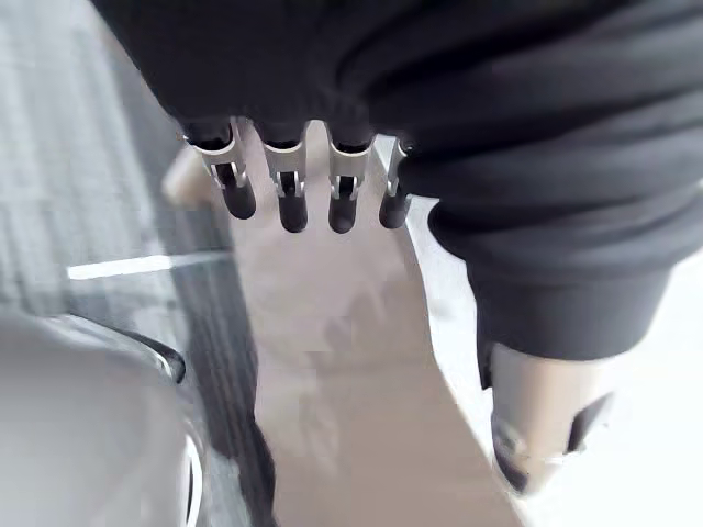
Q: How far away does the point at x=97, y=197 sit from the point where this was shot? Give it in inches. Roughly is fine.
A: 20 in, roughly.
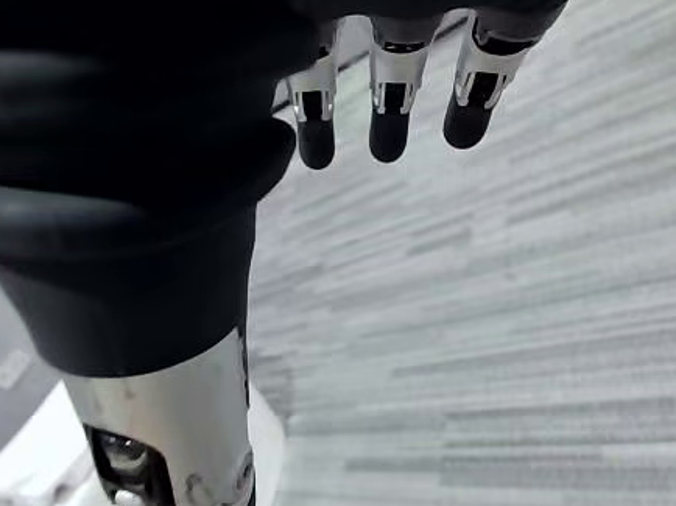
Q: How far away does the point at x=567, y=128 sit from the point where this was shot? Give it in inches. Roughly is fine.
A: 49 in, roughly.
